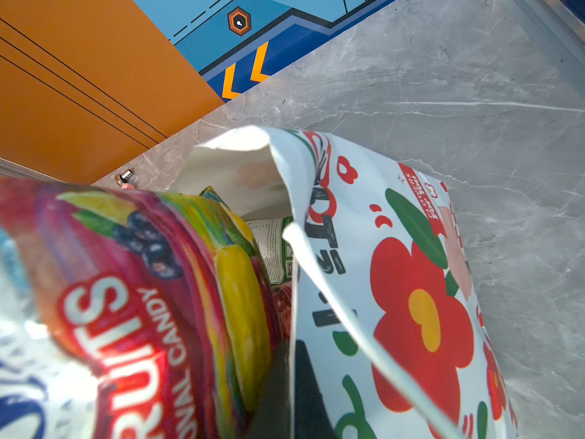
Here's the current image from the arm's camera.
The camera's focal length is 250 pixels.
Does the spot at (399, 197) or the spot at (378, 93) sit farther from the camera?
spot at (378, 93)

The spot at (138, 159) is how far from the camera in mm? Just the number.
684

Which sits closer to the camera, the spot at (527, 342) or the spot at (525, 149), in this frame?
spot at (527, 342)

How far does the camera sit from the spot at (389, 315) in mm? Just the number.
132

